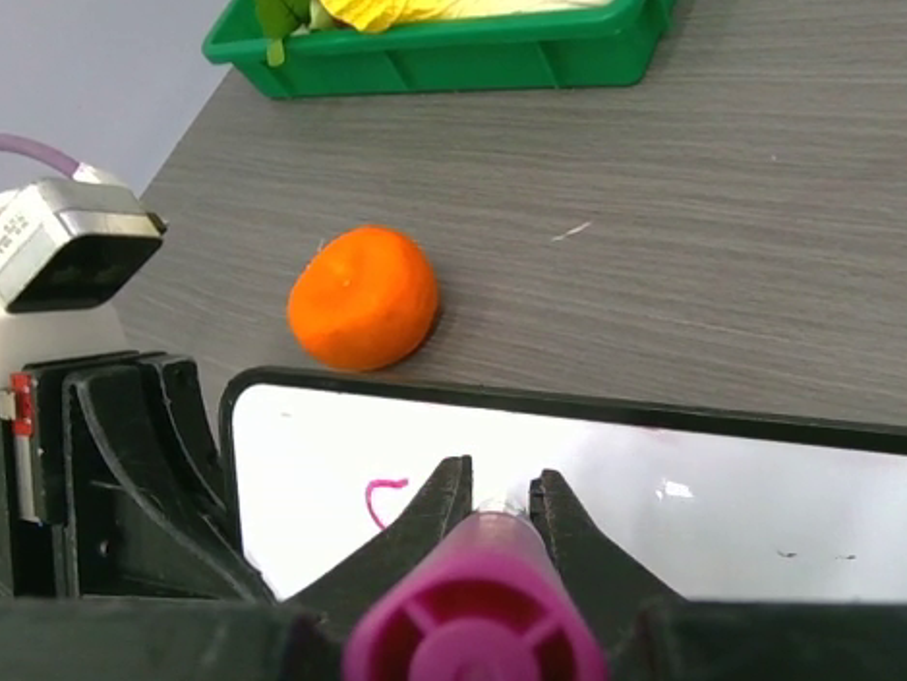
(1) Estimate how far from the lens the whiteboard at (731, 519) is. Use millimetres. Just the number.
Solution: 181
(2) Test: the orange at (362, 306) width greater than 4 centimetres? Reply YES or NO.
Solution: YES
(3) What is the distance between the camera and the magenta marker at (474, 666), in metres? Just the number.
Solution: 0.048
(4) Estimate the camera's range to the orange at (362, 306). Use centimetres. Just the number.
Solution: 38.9
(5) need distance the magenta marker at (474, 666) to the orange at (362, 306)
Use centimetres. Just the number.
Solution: 35.5
